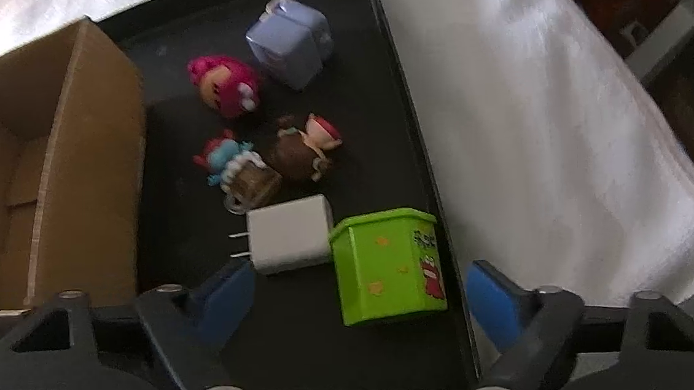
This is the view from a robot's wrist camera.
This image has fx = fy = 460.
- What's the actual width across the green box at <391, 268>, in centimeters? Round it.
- about 5 cm
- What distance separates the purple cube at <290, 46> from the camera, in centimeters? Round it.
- about 27 cm
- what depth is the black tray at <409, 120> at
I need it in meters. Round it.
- about 0.27 m
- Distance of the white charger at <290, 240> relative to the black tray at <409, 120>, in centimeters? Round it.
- about 10 cm
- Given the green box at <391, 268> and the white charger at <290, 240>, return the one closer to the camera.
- the green box
